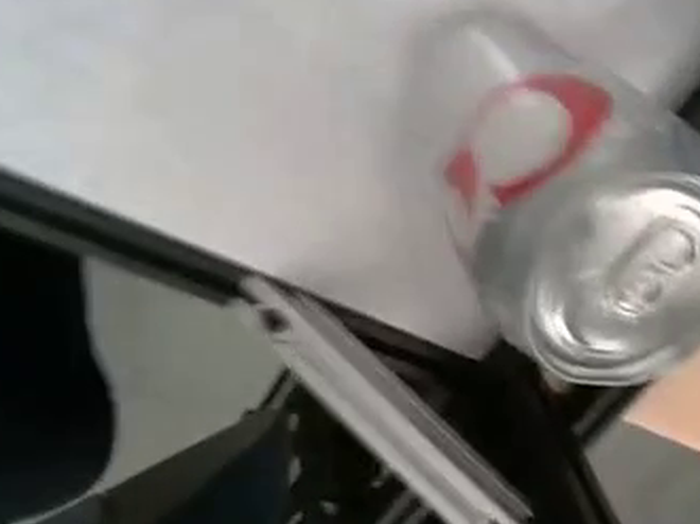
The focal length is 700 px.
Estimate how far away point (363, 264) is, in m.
0.28
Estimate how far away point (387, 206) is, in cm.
26.9
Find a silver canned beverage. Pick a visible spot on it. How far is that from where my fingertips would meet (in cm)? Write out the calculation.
Where the fingertips would meet: at (522, 439), depth ≈ 10.9 cm
Silver canned beverage: at (597, 213), depth ≈ 14.4 cm
Forward = object depth − fingertip depth = 14.4 − 10.9 = 3.5 cm
Right of the fingertips ≈ 1.9 cm
Down from the fingertips ≈ -4.1 cm
Distance = √(forward² + right² + down²) = √(3.5² + 1.9² + (-4.1)²) = 5.7 cm
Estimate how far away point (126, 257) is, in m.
0.25
